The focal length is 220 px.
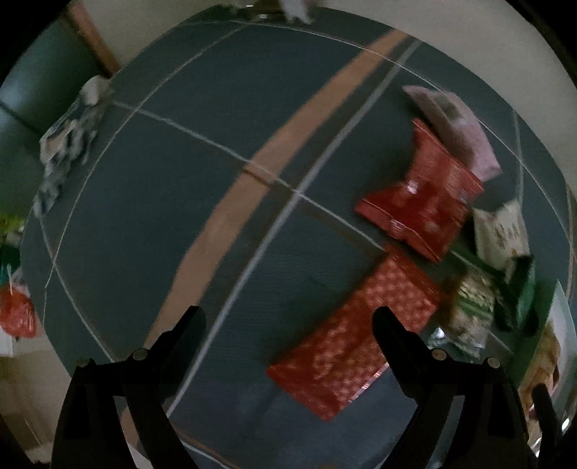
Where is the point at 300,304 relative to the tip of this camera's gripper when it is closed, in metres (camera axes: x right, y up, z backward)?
(0.009, -0.001, -0.006)

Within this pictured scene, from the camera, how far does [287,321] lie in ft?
0.444

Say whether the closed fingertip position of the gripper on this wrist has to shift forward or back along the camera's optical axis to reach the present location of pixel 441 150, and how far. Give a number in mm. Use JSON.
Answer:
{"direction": "back", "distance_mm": 21}

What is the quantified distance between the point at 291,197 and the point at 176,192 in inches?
3.58

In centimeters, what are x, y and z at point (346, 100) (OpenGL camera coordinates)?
(5.3, 13.2, -16.2)

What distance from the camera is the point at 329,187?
0.486 ft

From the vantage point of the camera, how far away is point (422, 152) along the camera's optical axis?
0.110m

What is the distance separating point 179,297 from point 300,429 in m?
0.131

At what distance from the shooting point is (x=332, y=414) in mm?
116

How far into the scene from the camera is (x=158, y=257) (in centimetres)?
14.7

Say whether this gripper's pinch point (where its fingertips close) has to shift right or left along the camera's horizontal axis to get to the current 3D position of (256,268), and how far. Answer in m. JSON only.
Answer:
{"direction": "left", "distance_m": 0.020}

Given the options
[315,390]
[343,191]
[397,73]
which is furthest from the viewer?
[397,73]

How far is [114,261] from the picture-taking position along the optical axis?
150mm

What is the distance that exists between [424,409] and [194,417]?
0.539ft

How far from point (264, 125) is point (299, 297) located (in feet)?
0.444

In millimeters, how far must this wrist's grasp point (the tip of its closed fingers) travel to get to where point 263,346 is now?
33

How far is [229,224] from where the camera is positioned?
0.148 meters

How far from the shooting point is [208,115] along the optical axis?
0.167m

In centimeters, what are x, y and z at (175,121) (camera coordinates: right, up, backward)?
(-10.9, 12.3, -16.9)

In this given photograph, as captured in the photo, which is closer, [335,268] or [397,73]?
[335,268]

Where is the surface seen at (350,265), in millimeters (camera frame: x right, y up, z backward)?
(41, -11, -139)

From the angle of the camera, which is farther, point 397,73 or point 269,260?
point 397,73

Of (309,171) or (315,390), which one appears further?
(309,171)

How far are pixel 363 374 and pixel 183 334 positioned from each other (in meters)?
0.109

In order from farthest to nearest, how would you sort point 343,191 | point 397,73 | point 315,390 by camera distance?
point 397,73 → point 343,191 → point 315,390

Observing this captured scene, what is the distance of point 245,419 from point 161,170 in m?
0.210

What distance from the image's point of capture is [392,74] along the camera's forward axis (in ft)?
0.548
